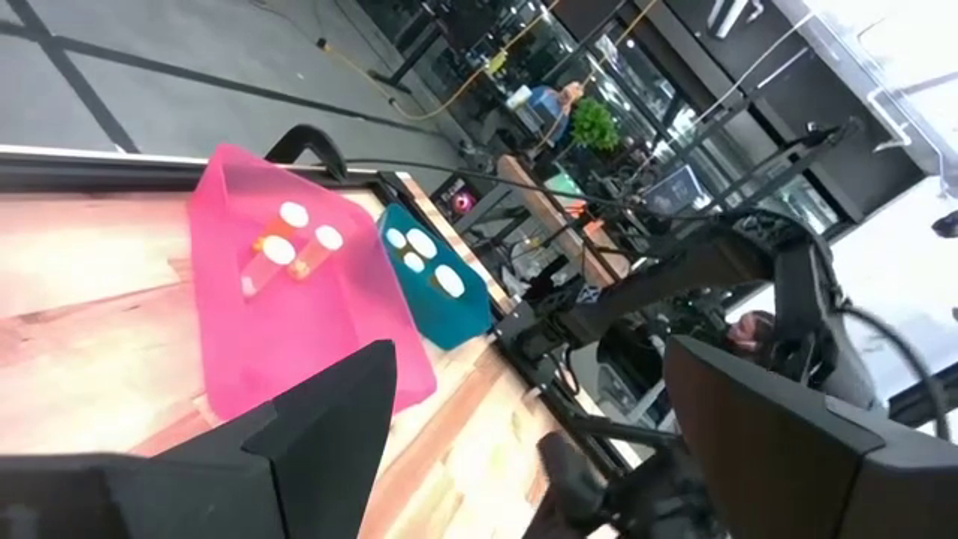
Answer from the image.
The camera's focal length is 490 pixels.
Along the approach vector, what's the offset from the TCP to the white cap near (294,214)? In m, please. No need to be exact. 0.37 meters.
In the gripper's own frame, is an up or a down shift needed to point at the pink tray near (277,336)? Down.
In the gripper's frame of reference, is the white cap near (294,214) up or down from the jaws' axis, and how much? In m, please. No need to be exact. 0.05 meters down.
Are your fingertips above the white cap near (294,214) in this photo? No.
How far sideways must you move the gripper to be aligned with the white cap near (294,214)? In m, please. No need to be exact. 0.20 meters to the left.
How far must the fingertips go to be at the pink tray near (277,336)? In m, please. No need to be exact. 0.39 meters.
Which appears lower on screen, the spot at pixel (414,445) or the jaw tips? The spot at pixel (414,445).
